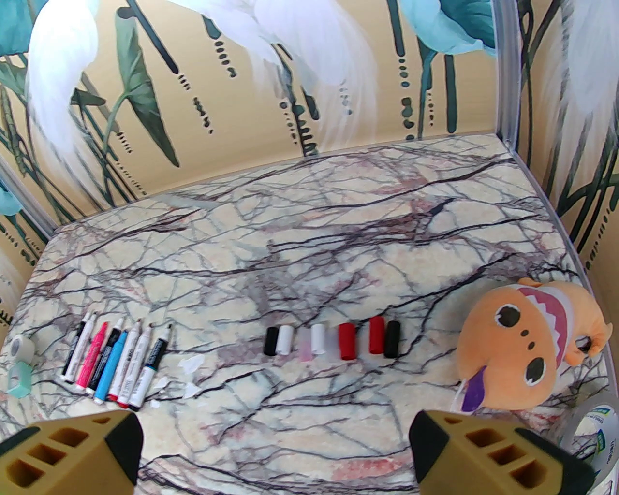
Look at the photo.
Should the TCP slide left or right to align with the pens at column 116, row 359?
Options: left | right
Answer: left
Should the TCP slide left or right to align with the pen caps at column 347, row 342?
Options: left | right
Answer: right
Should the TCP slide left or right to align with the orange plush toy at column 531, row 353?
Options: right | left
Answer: right
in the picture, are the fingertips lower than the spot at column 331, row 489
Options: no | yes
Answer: no
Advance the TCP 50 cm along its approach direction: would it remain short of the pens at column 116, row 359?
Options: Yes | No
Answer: No
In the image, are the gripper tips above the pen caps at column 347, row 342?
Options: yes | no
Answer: no
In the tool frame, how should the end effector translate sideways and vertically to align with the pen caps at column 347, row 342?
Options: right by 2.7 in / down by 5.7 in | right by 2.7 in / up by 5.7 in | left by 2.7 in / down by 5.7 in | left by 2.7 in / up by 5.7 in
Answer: right by 2.7 in / down by 5.7 in
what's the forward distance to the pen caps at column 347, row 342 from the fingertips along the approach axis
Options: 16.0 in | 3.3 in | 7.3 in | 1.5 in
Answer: 7.3 in
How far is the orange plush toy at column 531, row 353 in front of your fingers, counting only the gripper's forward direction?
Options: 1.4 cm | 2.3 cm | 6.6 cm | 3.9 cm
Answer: 6.6 cm
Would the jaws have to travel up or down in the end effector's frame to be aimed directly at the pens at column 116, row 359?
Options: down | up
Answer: down
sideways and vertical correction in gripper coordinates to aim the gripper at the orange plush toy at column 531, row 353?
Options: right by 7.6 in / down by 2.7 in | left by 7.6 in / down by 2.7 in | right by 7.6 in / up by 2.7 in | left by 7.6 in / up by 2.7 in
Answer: right by 7.6 in / down by 2.7 in
